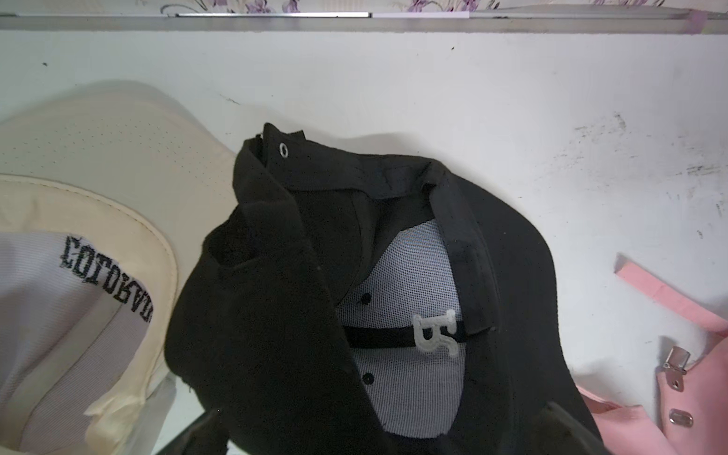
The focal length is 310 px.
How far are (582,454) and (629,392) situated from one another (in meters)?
0.264

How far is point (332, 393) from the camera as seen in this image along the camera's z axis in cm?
9.5

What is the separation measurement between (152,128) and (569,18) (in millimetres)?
420

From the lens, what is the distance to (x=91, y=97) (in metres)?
0.232

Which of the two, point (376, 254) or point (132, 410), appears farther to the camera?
point (376, 254)

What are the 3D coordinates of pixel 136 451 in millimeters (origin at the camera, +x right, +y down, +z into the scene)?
(-95, 88, 135)

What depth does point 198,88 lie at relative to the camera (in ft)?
0.855

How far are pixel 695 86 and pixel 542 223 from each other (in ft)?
0.868

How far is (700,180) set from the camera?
308mm

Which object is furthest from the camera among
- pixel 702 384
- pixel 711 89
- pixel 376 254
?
pixel 711 89

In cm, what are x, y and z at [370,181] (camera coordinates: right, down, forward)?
(0.5, -3.0, 22.5)

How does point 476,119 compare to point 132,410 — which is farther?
point 476,119

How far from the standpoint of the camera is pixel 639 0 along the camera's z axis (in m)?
0.372

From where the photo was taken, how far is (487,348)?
0.201 meters

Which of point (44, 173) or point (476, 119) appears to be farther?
point (476, 119)

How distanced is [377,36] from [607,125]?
24.3cm

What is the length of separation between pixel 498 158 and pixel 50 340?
1.135 feet

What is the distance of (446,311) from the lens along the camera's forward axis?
222 millimetres

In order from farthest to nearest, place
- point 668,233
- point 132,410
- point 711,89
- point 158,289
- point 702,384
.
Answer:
point 711,89
point 668,233
point 702,384
point 158,289
point 132,410

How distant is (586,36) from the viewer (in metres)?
0.330

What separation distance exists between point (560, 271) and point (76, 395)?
14.10 inches

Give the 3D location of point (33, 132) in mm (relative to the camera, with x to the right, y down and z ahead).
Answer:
(-196, -52, 203)

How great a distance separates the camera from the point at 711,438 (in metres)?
0.238
